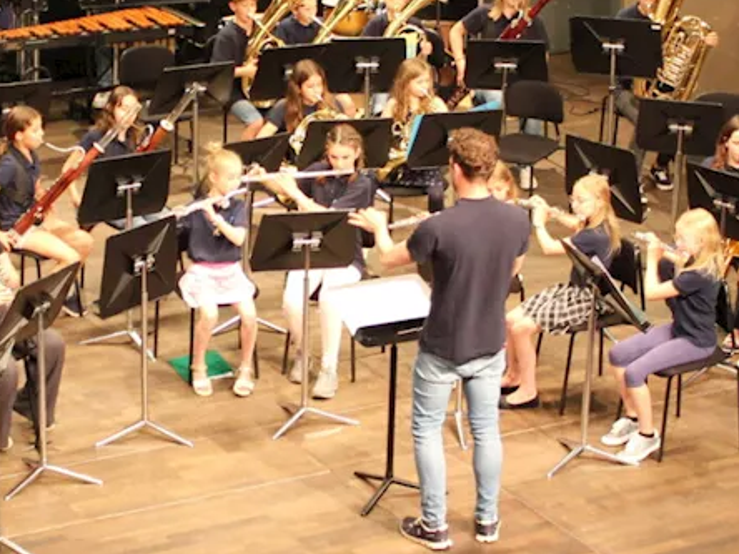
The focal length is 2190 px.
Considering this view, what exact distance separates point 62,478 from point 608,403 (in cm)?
253

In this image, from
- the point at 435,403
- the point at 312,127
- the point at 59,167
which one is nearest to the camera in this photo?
the point at 435,403

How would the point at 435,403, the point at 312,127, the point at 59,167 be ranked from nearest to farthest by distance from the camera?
the point at 435,403, the point at 312,127, the point at 59,167

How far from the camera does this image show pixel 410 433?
9.54 metres

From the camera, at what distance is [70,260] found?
9.83 meters

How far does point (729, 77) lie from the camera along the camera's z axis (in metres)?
13.9

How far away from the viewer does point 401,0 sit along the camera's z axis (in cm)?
1264

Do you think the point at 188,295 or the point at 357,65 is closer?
the point at 188,295

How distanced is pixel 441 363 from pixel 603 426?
169 cm

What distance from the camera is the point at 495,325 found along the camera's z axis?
8.26 m

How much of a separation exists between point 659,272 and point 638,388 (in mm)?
1071

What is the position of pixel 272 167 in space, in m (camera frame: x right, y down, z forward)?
(-0.46, -0.52, 10.34)

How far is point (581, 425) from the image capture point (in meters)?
9.66

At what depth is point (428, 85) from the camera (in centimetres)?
1112

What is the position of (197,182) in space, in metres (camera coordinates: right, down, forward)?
(-0.98, -0.54, 12.41)

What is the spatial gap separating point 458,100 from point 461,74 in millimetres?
482

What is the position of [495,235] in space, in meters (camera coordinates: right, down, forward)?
(0.46, -0.15, 8.09)

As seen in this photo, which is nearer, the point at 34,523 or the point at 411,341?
the point at 34,523

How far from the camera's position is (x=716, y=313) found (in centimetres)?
942

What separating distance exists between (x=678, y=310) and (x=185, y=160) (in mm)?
4672

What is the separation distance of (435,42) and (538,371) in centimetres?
345

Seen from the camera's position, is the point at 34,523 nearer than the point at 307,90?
Yes

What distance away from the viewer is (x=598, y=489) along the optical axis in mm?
9142
